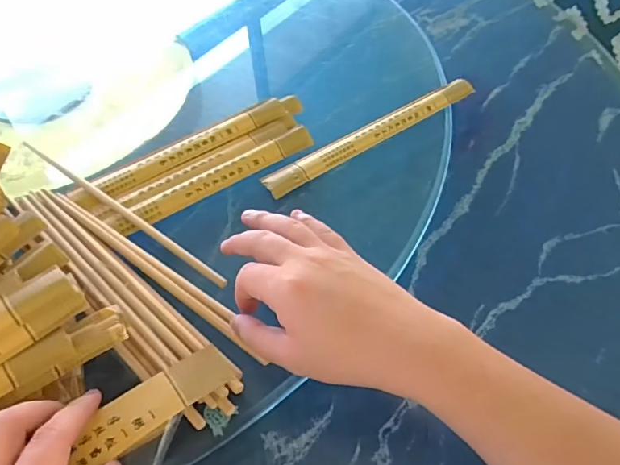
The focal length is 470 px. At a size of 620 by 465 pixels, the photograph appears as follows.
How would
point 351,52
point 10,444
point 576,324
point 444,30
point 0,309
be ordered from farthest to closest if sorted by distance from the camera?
1. point 444,30
2. point 351,52
3. point 576,324
4. point 0,309
5. point 10,444

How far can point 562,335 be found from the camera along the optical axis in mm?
384

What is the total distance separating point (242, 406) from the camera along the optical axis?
323 millimetres

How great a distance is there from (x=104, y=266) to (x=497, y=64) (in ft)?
1.771

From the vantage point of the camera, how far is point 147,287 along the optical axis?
1.195 ft

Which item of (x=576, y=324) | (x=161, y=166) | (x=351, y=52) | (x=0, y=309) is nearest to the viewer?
(x=0, y=309)

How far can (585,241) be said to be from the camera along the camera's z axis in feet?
1.440

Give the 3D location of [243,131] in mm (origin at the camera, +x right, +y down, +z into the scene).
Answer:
(-67, -102, 471)

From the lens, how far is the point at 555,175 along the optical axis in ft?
1.601

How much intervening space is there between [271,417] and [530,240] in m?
0.286

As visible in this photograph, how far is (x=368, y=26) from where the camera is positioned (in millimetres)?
635

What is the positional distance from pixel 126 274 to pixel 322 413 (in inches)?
7.37

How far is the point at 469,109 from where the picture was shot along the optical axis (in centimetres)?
55.7

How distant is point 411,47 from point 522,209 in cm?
26.3

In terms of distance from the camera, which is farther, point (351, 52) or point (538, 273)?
point (351, 52)

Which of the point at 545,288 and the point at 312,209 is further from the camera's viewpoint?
the point at 312,209

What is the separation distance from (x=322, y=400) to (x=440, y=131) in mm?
292

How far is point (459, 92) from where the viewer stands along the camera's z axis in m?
0.516

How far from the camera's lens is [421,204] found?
0.427 metres

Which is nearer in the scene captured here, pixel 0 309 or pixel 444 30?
pixel 0 309

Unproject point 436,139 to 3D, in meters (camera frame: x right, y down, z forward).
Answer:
(0.129, -0.094, 0.475)

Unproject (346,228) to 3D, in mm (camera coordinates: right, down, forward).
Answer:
(34, -4, 437)

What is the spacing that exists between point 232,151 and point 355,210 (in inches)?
5.27
